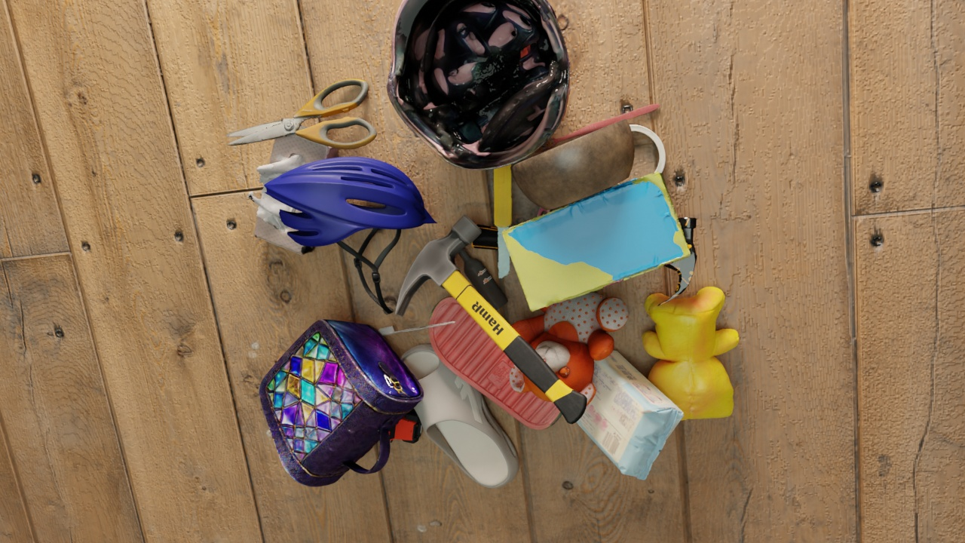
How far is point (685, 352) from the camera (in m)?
0.93
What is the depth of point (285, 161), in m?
1.02
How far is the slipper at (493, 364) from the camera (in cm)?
104.8
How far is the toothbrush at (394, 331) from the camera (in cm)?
104.3
